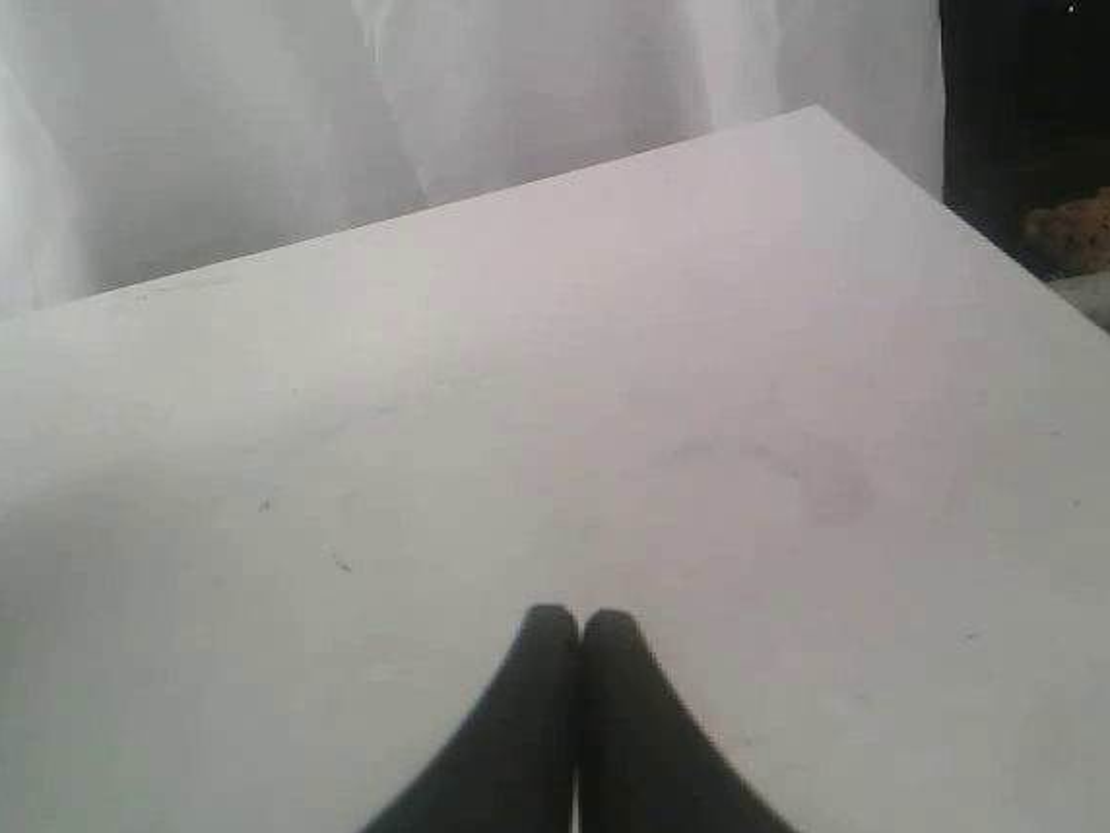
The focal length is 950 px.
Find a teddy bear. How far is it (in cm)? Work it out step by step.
Position in the image: (1077, 233)
Endpoints: (1094, 196), (1104, 270)
Apparent size = √((1104 − 1094)² + (270 − 196)²) = 75 px
Physical size ≈ 11.3 cm
Depth = focal length × physical size ÷ apparent size = 950 × 11.3 ÷ 75 = 143.1 cm
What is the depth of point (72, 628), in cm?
40.3
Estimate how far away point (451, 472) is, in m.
0.435
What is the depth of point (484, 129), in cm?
74.3
